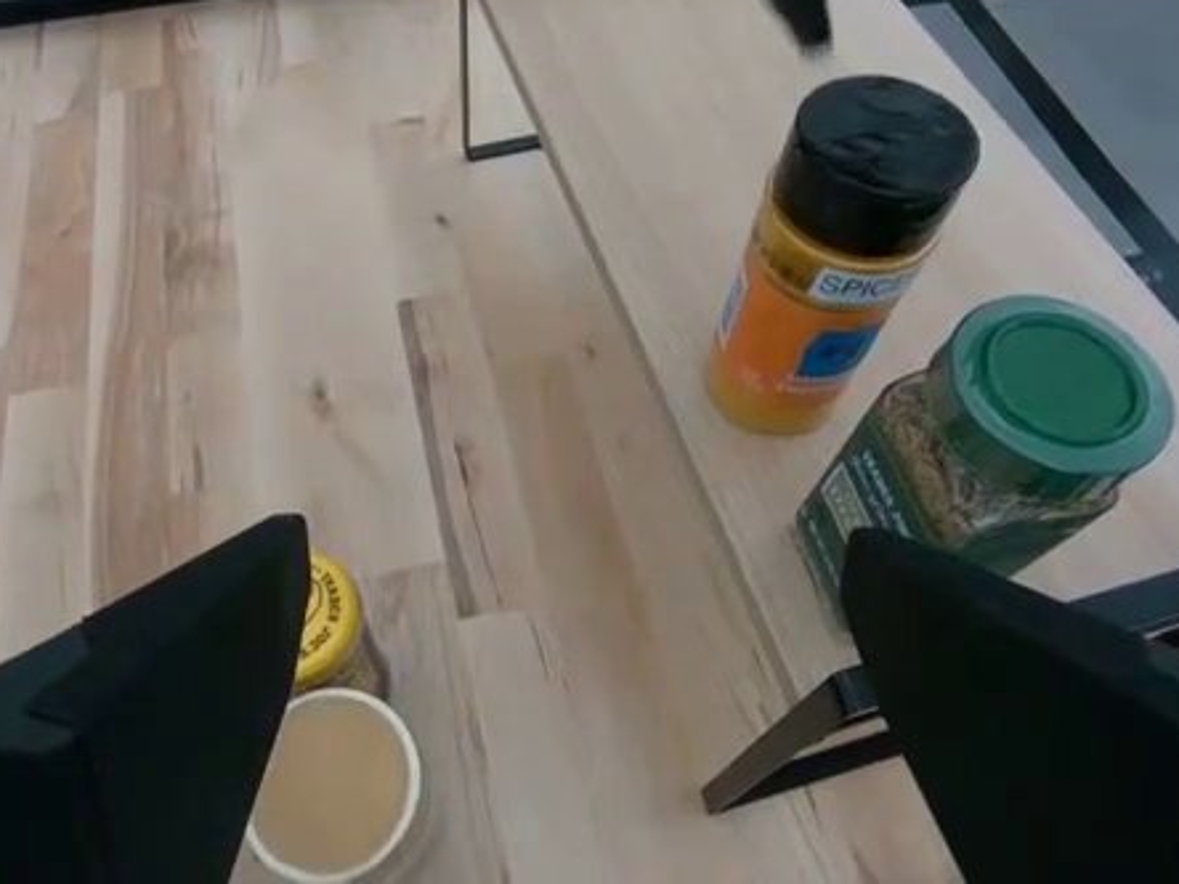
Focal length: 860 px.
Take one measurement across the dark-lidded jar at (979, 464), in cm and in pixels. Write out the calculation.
Real size ≈ 5.1 cm
Opposite edges: (902, 377), (1051, 546)
Apparent size = √((1051 - 902)² + (546 - 377)²) = 225 px
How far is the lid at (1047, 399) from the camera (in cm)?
16.6
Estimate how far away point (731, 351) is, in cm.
27.5
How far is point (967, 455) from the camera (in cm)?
18.3
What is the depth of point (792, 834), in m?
0.360
